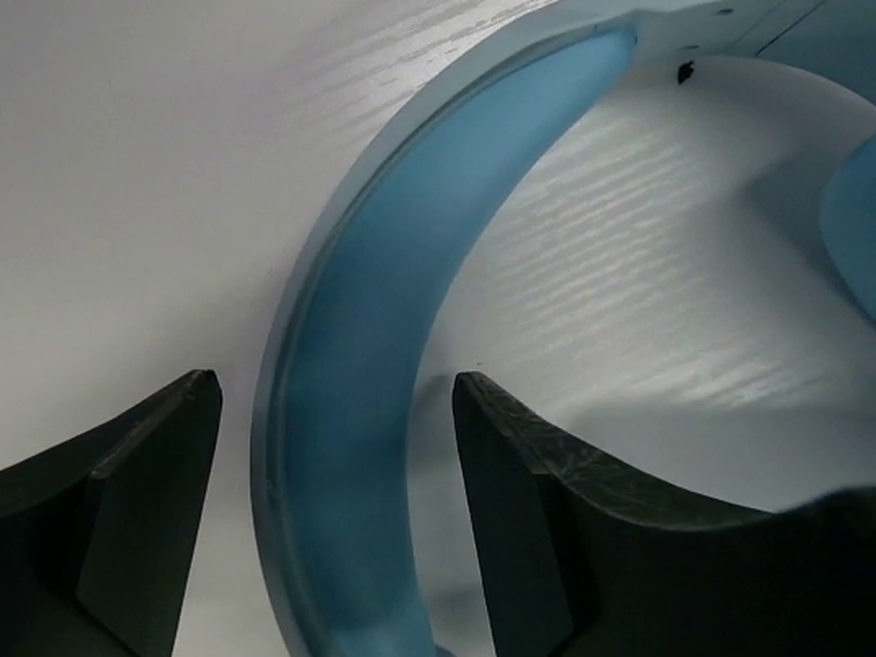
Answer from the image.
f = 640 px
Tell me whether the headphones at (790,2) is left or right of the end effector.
right
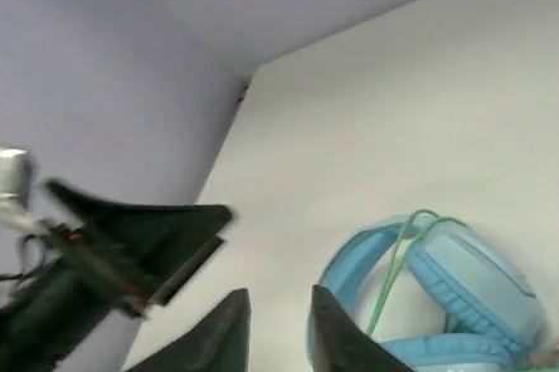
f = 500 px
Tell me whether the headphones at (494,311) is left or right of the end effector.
right
